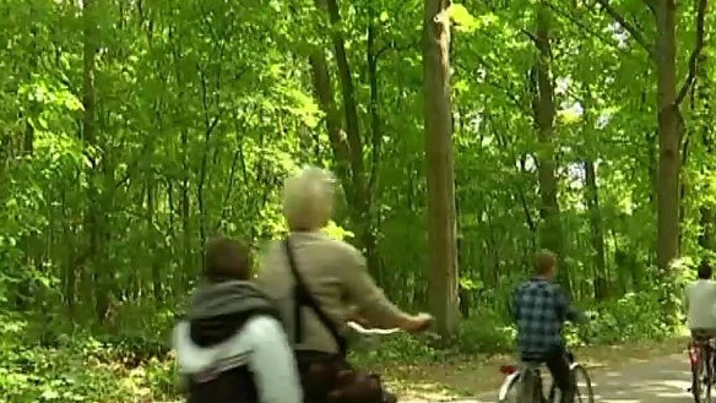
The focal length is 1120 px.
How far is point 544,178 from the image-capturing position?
35.6 m

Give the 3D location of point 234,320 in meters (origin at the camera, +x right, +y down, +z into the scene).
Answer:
(-0.49, 0.47, 4.46)

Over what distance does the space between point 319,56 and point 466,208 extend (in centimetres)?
1192

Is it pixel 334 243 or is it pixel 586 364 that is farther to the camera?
pixel 586 364

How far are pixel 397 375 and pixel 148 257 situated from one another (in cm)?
768

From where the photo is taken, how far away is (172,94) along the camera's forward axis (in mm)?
21696

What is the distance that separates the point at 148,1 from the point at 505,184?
15025 millimetres

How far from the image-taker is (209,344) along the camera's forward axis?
449 cm

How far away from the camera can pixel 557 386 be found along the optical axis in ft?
32.8

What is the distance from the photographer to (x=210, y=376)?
447 centimetres

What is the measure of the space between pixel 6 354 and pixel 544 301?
8617 mm

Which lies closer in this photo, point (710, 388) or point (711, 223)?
point (710, 388)

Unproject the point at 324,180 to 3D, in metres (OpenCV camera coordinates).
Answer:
(-0.18, -0.11, 5.87)

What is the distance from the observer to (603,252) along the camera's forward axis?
42.2m

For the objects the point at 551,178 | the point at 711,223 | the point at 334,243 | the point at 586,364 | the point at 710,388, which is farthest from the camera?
the point at 711,223

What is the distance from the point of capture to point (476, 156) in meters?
35.2

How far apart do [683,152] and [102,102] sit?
2430 centimetres

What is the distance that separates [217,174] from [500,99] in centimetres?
1330

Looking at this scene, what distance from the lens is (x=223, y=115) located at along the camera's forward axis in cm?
2144

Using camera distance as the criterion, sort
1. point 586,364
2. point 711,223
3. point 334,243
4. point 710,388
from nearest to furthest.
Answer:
point 334,243
point 710,388
point 586,364
point 711,223

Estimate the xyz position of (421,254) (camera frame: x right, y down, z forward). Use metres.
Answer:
(1.69, 1.41, 29.93)

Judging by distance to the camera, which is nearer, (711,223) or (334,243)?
(334,243)

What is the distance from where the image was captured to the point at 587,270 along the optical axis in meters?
40.6
